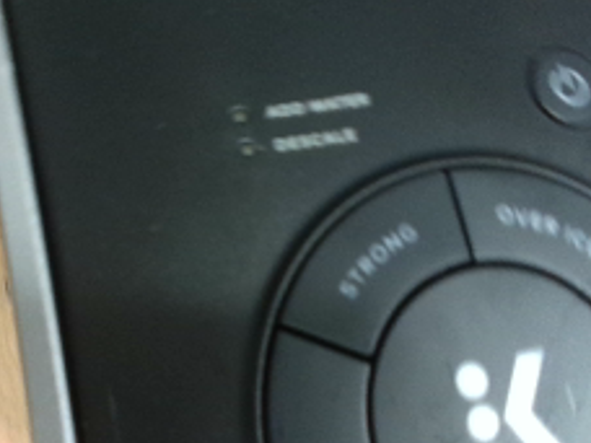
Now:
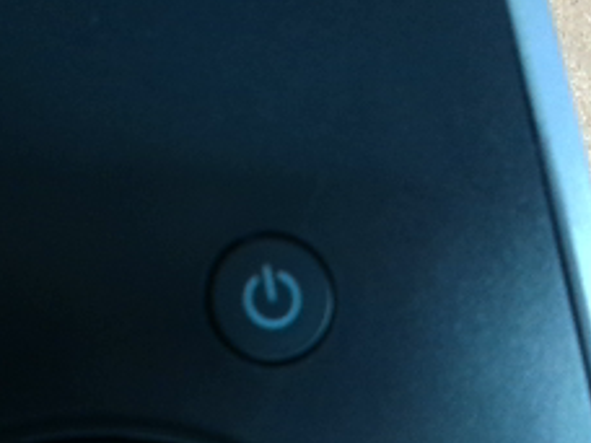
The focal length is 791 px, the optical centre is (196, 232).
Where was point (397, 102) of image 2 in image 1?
out of view
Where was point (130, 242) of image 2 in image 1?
[480, 51]
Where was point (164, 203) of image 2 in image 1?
[496, 29]
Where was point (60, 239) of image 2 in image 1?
[440, 49]
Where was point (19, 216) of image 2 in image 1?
[414, 35]
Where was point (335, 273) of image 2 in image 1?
out of view
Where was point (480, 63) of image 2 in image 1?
out of view
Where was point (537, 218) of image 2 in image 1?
out of view
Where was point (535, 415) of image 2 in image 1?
out of view
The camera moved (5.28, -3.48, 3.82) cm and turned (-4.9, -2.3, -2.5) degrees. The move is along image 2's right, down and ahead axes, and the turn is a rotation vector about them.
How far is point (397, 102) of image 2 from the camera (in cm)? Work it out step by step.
Match in image 1: out of view, so can't triangulate
Depth ≈ 7.9 cm
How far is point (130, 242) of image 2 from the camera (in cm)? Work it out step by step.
Match in image 1: (480, 51)
Lens distortion: small
With the camera's turn undone = (480, 51) rotated by (4.9, 2.3, 2.5) degrees = (533, -11)
Shift in x = 533 - 130 = 403 px
Pixels from centre = 533 - 196 = 337 px
Depth = (focal length · move right - pixels from centre · move ahead) / shift = (791 · 5.28 - 337 · 3.82) / 403 = (4176.48 - 1287.34) / 403 = 2889.14 / 403 = 7.2 cm
